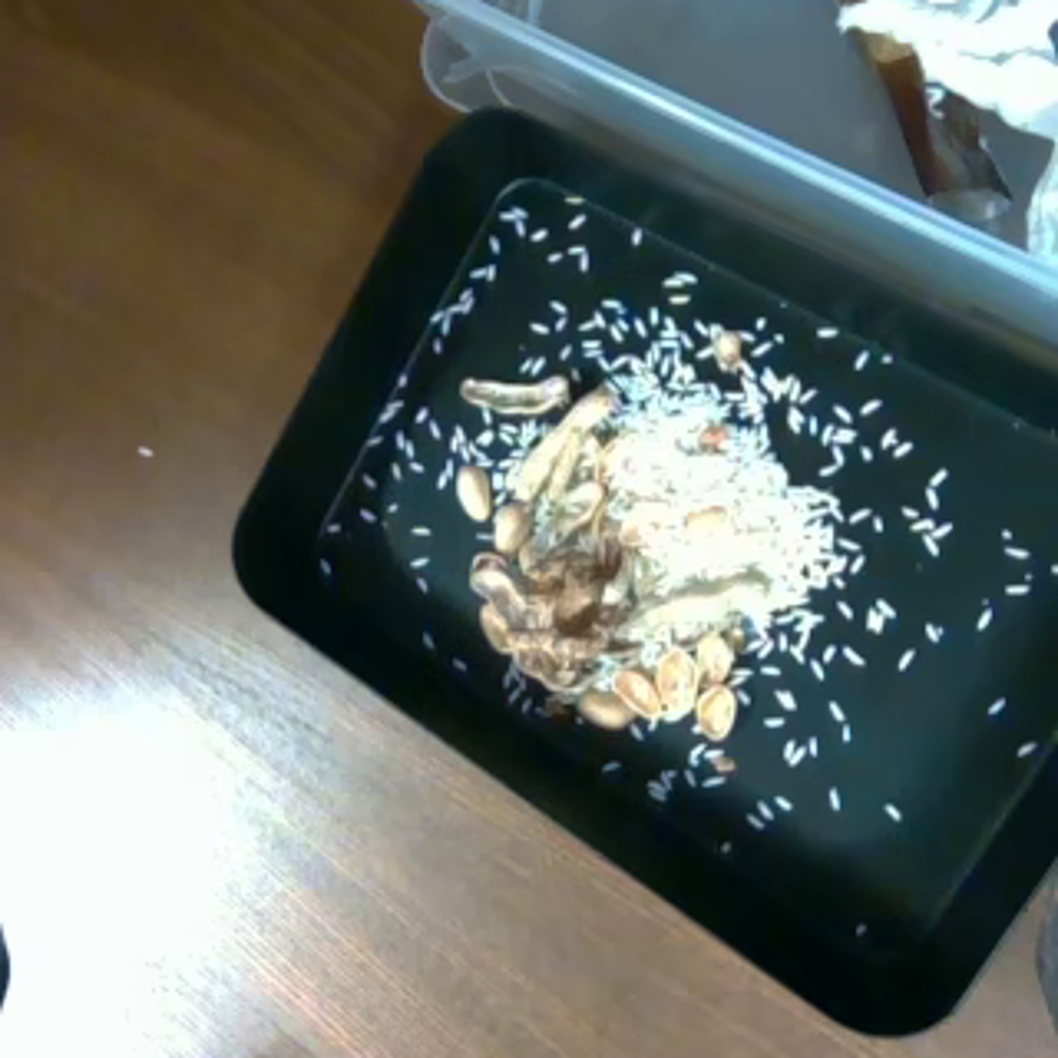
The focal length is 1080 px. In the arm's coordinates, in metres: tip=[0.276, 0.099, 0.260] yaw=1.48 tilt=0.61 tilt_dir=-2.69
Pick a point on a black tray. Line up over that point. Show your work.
Black tray: pixel (864, 894)
Where the gripper would land: (807, 685)
Offset right in the image ≈ 0.018 m
Offset up in the image ≈ -0.066 m
Image right, in the arm's axes = (cos(yaw), sin(yaw)) = (cos(1.48), sin(1.48)) = (0.091, 0.996)
Image up, in the arm's axes = (-sin(yaw), cos(yaw)) = (-0.996, 0.091)
Move = offset right · image right + offset up · image up = 0.018 · (0.091, 0.996) + (-0.066) · (-0.996, 0.091) = (0.067, 0.012) m
Target = tip + move = (0.276, 0.099) + (0.067, 0.012) = (0.343, 0.111) m
Distance to move = √(0.067² + 0.012²) = 0.068 m
Lined up before moving (within 0.02 m)? 0.068 ≥ 0.02, so no
